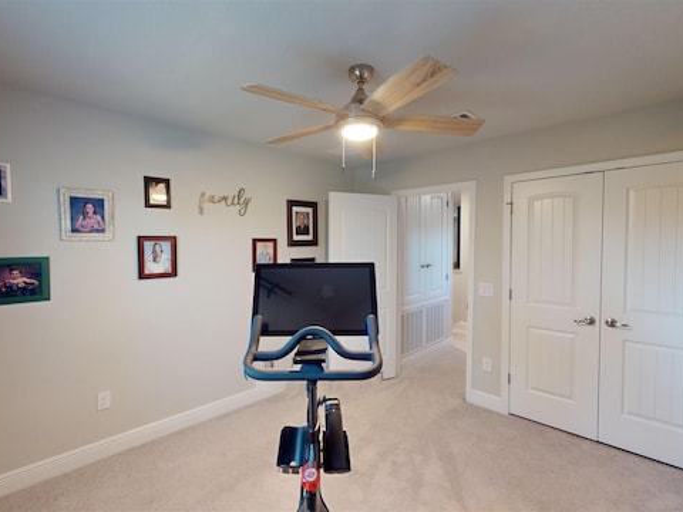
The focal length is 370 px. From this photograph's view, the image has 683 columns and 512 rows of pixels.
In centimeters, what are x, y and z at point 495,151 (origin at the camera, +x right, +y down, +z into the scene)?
(133, -91, 325)

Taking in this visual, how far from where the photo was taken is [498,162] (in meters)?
3.24

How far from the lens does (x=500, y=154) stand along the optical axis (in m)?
3.23

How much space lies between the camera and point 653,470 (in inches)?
97.1

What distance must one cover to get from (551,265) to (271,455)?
2540 millimetres

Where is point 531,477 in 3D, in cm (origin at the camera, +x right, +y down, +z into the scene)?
(118, 138, 235)

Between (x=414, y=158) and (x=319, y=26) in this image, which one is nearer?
(x=319, y=26)

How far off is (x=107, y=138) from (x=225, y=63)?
120cm

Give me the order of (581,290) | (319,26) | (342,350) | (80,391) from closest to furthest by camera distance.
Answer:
(342,350), (319,26), (80,391), (581,290)

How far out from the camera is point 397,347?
13.5ft

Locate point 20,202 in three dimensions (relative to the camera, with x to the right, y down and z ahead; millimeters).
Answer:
(-1910, -317, 2102)

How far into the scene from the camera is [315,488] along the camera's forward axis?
120 centimetres

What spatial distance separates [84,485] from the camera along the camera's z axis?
215cm

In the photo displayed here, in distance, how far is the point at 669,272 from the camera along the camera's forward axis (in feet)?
8.20

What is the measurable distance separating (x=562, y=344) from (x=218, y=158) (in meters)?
3.17

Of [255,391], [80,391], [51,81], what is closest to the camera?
[51,81]

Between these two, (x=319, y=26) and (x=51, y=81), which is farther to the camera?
(x=51, y=81)

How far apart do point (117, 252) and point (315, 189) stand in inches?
81.0

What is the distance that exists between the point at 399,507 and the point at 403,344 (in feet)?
8.64

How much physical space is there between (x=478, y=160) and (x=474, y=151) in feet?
0.29

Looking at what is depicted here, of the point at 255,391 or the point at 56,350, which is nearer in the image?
the point at 56,350

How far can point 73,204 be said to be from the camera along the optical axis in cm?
230

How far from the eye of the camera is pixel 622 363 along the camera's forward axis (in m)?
2.69
